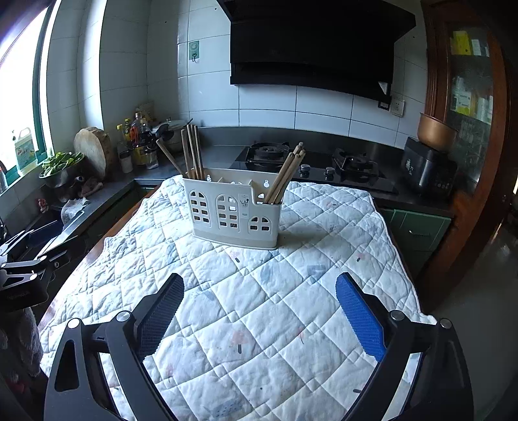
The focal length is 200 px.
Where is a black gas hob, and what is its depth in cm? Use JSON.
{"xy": [340, 168], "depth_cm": 83.6}
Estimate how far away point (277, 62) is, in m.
0.784
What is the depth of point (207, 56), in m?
0.837
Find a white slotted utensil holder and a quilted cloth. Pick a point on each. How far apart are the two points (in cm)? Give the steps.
White slotted utensil holder: pixel (227, 212), depth ≈ 36.8 cm
Quilted cloth: pixel (259, 339), depth ≈ 25.1 cm
Difference across the image ≈ 19.6 cm
Depth difference = 36.8 − 25.1 = 11.7 cm
Straight-line distance = √(difference across the image² + depth difference²) = √(19.6² + 11.7²) = 22.8 cm
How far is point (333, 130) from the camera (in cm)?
100.9
